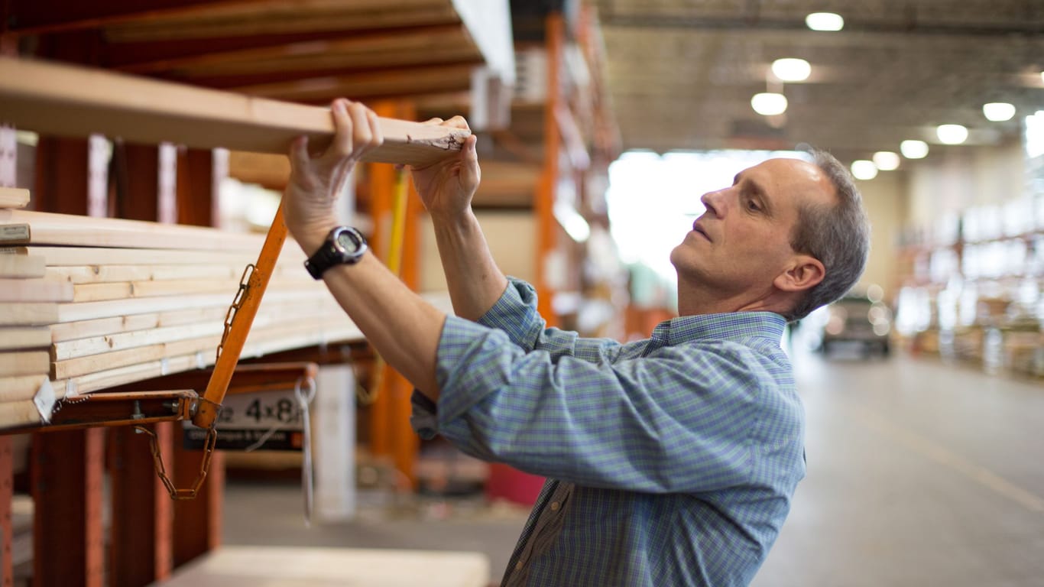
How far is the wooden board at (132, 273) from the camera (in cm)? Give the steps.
Opposite edges: (44, 274), (239, 274)
Actual size ≈ 35.2 cm
Size in the image = 239 - 44 = 195 px
Focal length ≈ 880 px
Distance = focal length * actual size / size in the image = 880 * 35.2 / 195 = 158.9 cm
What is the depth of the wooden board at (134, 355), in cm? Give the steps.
Opposite edges: (50, 369), (217, 347)
Actual size ≈ 29.6 cm
Size in the image = sqrt((217 - 50)^2 + (369 - 347)^2) = 168 px
Distance = focal length * actual size / size in the image = 880 * 29.6 / 168 = 155.0 cm
